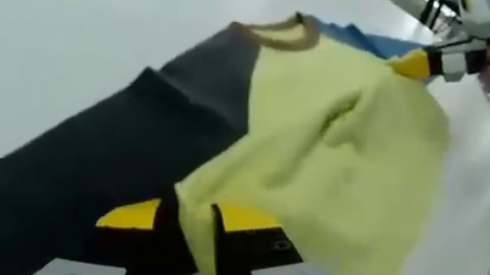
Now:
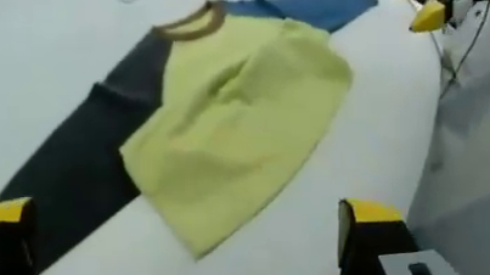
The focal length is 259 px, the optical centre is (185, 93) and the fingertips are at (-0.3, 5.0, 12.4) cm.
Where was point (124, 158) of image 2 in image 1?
[183, 203]
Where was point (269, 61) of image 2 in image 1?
[384, 102]
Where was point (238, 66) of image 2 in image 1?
[353, 98]
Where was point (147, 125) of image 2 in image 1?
[226, 156]
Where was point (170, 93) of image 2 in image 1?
[258, 111]
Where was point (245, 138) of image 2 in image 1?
[358, 201]
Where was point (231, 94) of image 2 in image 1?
[343, 134]
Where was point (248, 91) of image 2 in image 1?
[362, 135]
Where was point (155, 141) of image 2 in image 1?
[240, 185]
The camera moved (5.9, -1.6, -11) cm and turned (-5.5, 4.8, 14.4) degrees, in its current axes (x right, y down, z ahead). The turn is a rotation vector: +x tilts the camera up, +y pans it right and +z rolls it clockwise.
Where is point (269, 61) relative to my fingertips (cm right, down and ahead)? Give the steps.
Same point in image 1: (384, 102)
Lens distortion: too large to triangulate
Estimated depth: about 31.3 cm
Right of the camera: about 10.6 cm
Down from the camera: about -4.0 cm
From the fingertips = (right, down, depth) - fingertips = (10.6, -4.0, 31.3) - (-0.3, 5.0, 12.4) = (10.9, -9.0, 18.9) cm
Between the fingers? no
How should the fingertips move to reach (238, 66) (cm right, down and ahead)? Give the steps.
Same point in image 1: (353, 98)
Lens distortion: too large to triangulate
Estimated depth: about 30.6 cm
Right of the camera: about 6.4 cm
Down from the camera: about -3.3 cm
From the fingertips = (right, down, depth) - fingertips = (6.4, -3.3, 30.6) - (-0.3, 5.0, 12.4) = (6.7, -8.3, 18.2) cm
Between the fingers? no
